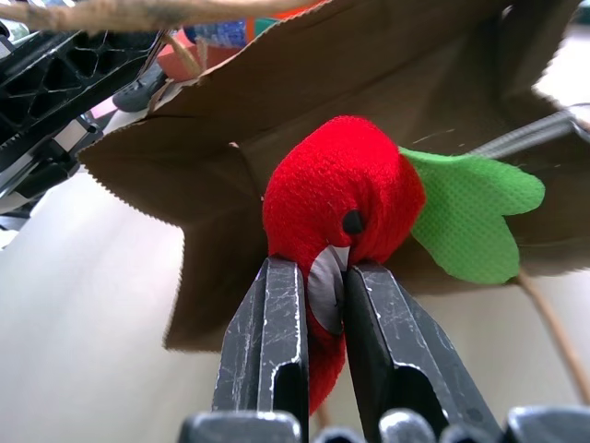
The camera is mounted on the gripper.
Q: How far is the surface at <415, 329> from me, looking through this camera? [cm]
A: 6.4 cm
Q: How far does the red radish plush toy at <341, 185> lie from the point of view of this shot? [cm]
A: 8.1 cm
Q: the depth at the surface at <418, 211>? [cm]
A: 9.5 cm
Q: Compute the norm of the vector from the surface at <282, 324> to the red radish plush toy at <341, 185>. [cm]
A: 3.4 cm
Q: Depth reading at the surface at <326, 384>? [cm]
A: 8.6 cm
